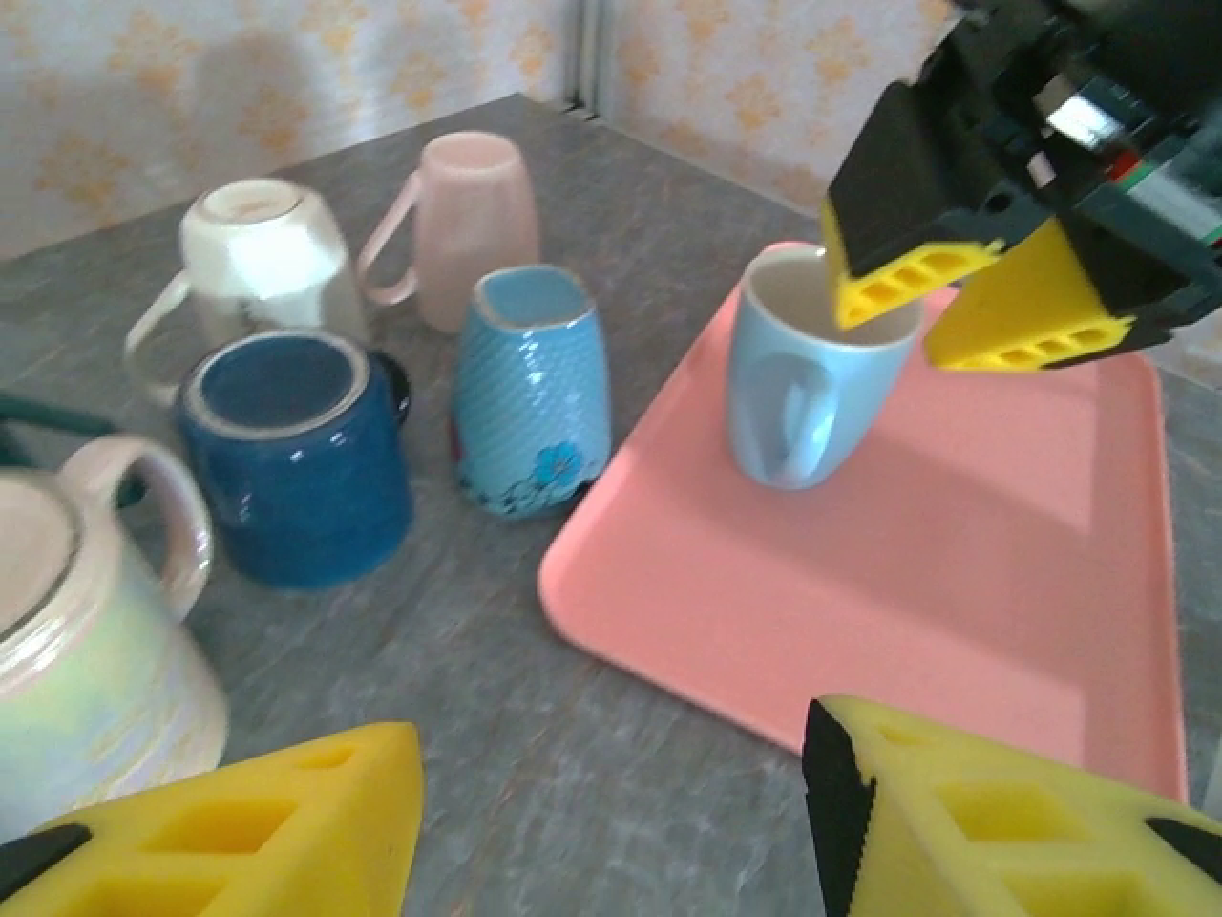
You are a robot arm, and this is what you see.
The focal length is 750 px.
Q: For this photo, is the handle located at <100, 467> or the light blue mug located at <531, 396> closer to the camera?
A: handle
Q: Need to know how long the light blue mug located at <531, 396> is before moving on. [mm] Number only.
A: 117
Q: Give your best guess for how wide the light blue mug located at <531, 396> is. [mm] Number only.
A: 70
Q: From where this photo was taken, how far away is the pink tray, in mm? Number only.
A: 365
